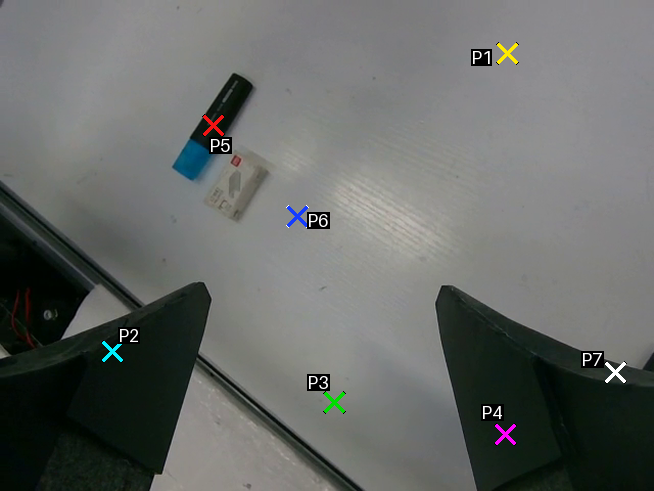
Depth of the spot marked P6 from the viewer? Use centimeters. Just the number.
34.0

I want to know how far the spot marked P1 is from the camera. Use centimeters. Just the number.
30.3

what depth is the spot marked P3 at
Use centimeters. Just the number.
31.2

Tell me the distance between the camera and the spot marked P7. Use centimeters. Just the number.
7.0

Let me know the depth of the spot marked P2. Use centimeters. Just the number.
8.8

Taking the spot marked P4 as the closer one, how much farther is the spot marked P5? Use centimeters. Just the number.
27.3

